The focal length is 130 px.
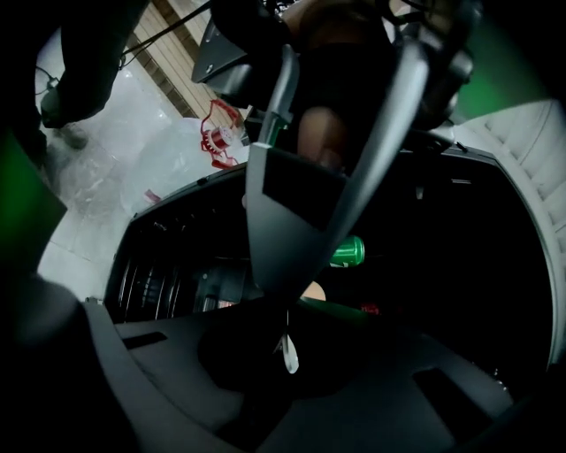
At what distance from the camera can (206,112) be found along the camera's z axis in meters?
0.600
